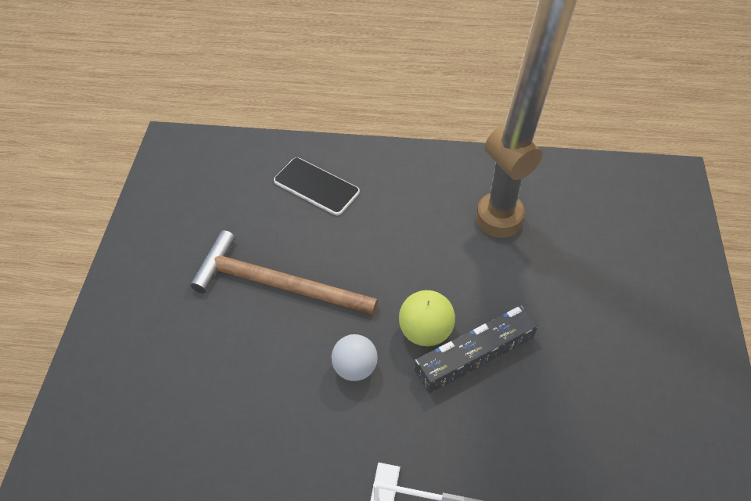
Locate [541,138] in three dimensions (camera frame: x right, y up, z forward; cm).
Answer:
(54.3, 36.7, 232.5)

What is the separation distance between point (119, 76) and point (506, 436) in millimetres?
2079

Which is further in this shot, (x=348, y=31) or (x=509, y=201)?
(x=348, y=31)

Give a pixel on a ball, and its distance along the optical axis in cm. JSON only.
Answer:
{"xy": [354, 357], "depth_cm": 99.8}

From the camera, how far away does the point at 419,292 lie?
1.056m

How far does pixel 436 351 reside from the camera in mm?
1030

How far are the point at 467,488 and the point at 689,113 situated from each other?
6.155ft

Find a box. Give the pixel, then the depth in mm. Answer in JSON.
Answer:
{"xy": [475, 348], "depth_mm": 1032}

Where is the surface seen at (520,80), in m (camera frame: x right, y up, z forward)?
(0.197, 0.232, 0.968)

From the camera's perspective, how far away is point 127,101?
2451 millimetres

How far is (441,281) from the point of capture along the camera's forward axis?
1.147 meters

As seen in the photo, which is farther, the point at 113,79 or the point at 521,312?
the point at 113,79

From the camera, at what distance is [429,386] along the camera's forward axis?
3.339 ft

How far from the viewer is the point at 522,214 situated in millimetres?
1182

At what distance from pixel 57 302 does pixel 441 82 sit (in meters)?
1.429

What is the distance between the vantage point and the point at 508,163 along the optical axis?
41.47 inches

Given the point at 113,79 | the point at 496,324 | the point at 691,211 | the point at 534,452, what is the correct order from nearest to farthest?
1. the point at 534,452
2. the point at 496,324
3. the point at 691,211
4. the point at 113,79

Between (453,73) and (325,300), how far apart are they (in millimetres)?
1606

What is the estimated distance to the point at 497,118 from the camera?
7.811 ft
